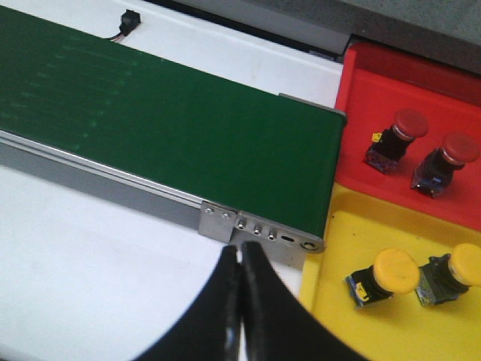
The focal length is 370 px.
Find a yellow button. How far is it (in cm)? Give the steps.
Position in the image: (396, 271)
Edges: (373, 271), (418, 271)
Size in pixels = 418 − 373 = 45 px
Actual size ≈ 3.8 cm
Distance = focal length × actual size ÷ size in pixels = 370 × 3.8 ÷ 45 = 31.2 cm
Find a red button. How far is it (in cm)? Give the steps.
Position in the image: (409, 120)
Edges: (399, 110), (423, 135)
Size in pixels = √((423 − 399)² + (135 − 110)²) = 35 px
Actual size ≈ 3.6 cm
Distance = focal length × actual size ÷ size in pixels = 370 × 3.6 ÷ 35 = 38.1 cm
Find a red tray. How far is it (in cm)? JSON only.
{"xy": [385, 80], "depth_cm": 53.7}
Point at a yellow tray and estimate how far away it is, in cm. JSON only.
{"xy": [394, 329], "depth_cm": 35.2}
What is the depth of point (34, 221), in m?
0.364
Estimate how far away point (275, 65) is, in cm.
53.1
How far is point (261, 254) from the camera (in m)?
0.105
